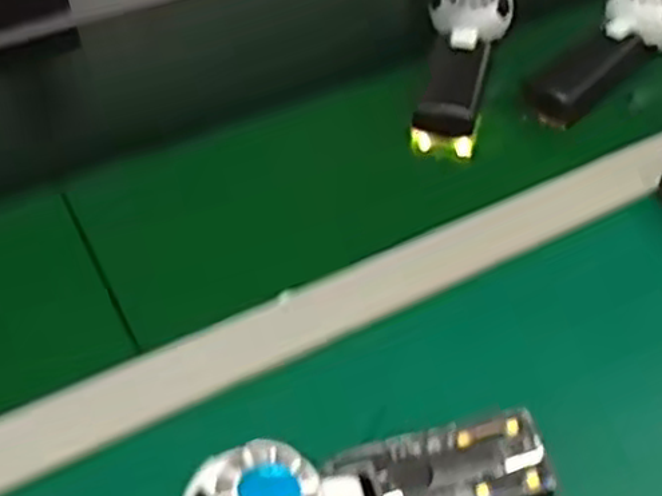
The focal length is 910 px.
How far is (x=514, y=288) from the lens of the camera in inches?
26.01

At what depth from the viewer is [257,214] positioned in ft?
2.333

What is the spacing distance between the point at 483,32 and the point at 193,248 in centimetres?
27.6

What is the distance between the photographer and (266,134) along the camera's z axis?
2.378 feet

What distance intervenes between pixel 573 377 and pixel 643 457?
2.87 inches

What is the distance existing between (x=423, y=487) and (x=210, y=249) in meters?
0.325

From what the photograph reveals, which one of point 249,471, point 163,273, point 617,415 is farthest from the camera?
point 163,273

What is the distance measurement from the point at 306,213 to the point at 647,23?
30.5 cm

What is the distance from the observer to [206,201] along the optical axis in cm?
70.4

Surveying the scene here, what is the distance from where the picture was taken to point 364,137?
72.4cm

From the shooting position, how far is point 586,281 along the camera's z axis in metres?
0.639

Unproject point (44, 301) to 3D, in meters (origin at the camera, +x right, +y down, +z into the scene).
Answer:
(-0.187, 0.035, 0.629)

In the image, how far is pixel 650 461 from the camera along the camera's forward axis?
0.607 metres

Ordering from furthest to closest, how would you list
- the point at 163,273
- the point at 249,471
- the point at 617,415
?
the point at 163,273
the point at 617,415
the point at 249,471

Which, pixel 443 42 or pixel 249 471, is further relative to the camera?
pixel 443 42

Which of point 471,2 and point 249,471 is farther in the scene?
point 471,2

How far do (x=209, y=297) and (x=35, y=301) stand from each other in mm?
124

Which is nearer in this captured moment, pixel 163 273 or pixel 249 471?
pixel 249 471

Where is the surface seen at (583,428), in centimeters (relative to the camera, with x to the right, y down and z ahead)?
(17.9, 12.8, 63.1)

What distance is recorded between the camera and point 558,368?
25.33 inches

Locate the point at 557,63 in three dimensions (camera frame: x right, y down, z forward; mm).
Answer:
(169, -138, 670)

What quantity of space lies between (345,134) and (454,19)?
12.3cm

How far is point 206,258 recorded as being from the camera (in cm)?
69.8
